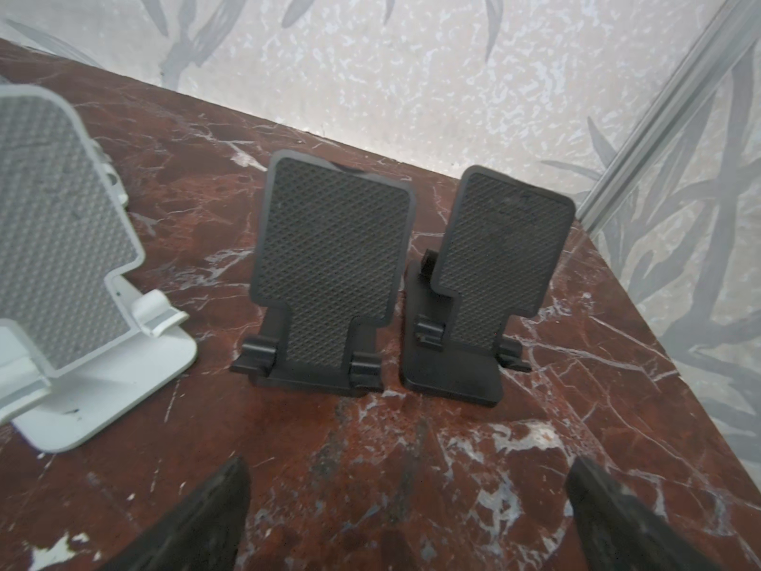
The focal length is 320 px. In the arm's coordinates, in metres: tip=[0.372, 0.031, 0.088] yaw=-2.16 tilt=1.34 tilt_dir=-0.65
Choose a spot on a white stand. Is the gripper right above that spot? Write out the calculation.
White stand: at (63, 409)
Spot straight below the gripper: (362, 546)
Gap right in the picture ≈ -0.137 m
Gap up in the picture ≈ 0.032 m
Picture right, in the arm's axes = (cos(yaw), sin(yaw)) = (cos(-2.16), sin(-2.16)) = (-0.556, -0.831)
Picture up, in the arm's axes = (-sin(yaw), cos(yaw)) = (0.831, -0.556)
Move = gap right * picture right + gap up * picture up = -0.137 * (-0.556, -0.831) + 0.032 * (0.831, -0.556) = (0.103, 0.096) m
Target = tip + move = (0.372, 0.031) + (0.103, 0.096) = (0.475, 0.127) m
Distance to move = sqrt(0.103^2 + 0.096^2) = 0.141 m
Lined up (within 0.02 m)? 0.141 >= 0.02, so no
